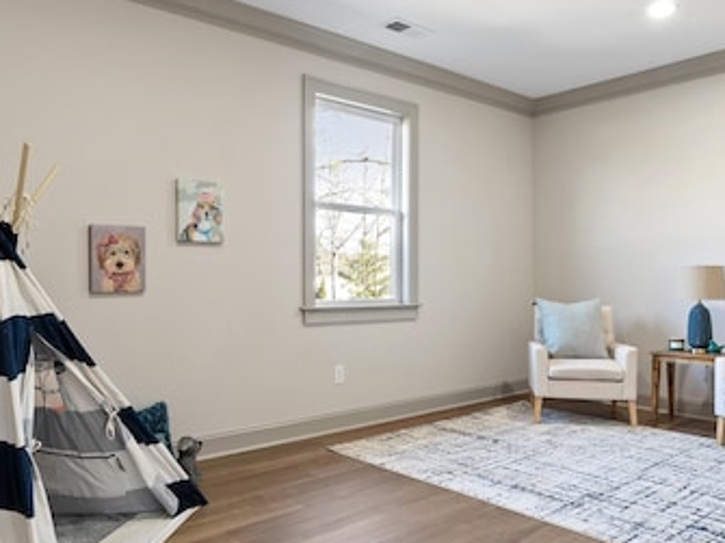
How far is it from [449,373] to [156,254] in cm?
241

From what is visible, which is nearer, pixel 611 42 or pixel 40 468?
pixel 40 468

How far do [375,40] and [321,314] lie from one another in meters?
1.85

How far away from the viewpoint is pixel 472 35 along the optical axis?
3963mm

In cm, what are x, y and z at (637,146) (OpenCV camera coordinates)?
(214, -97, 463)

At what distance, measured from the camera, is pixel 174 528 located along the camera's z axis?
8.20 feet

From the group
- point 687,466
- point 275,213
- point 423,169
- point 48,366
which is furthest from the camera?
point 423,169

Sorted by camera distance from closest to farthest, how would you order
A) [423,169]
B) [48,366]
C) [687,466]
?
1. [48,366]
2. [687,466]
3. [423,169]

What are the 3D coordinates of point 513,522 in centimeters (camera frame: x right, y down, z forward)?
(63, 104, 249)

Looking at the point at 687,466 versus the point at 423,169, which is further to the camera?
the point at 423,169

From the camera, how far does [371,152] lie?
442cm

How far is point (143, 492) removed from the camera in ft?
8.67

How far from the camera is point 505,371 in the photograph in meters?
5.13

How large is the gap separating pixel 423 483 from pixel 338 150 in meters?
2.30

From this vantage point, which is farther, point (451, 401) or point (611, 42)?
point (451, 401)

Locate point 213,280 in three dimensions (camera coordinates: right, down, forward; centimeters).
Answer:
(-83, 5, 351)

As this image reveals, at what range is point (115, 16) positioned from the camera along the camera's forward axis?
3.24 m

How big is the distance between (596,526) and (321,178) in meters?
2.69

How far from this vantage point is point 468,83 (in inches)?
190

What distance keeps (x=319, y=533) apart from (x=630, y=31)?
3.47 metres

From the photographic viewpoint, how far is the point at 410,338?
4.46 meters

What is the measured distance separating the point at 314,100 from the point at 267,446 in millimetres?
2182

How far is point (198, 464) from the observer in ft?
11.0
